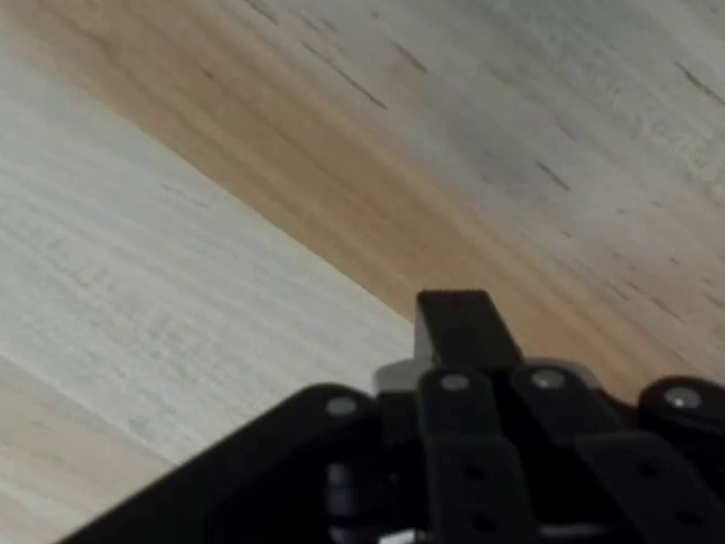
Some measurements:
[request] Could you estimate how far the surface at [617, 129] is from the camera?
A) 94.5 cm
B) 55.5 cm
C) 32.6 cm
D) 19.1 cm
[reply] D)
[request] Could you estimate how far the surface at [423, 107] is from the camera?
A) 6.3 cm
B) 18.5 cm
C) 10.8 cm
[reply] B)
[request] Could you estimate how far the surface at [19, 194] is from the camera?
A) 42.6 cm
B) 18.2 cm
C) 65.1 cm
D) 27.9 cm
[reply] B)
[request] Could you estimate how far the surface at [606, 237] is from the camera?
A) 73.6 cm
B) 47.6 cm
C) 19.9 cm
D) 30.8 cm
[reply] C)
